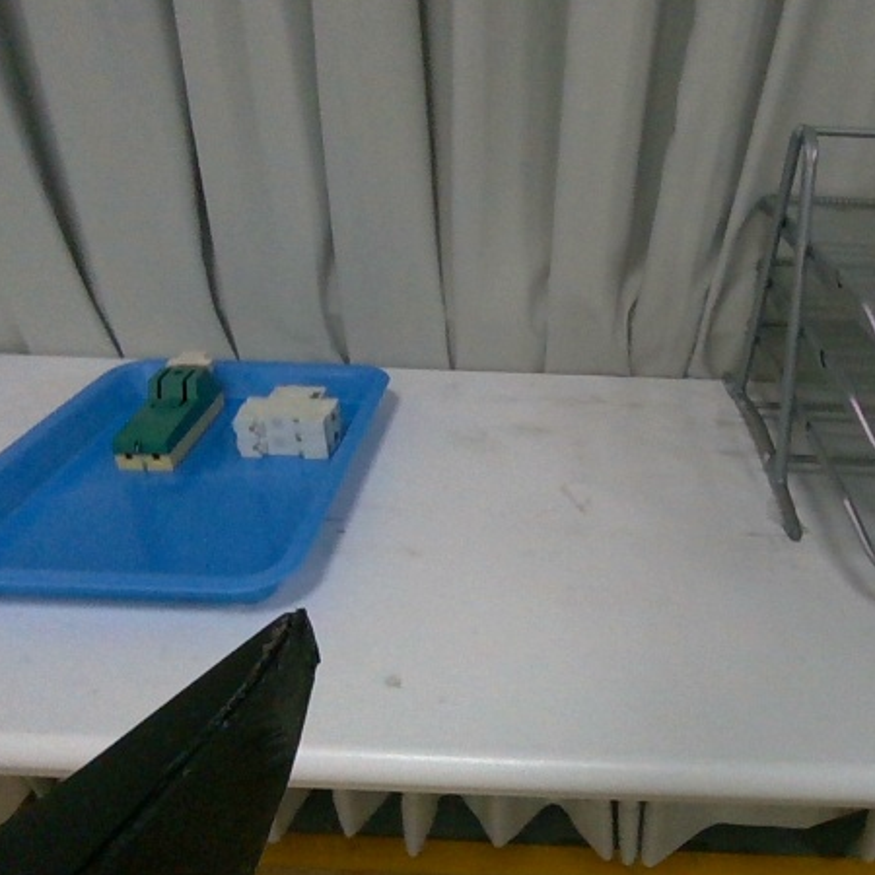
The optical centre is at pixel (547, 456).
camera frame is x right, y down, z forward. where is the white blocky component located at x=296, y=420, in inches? -8.0, -1.1, 24.7
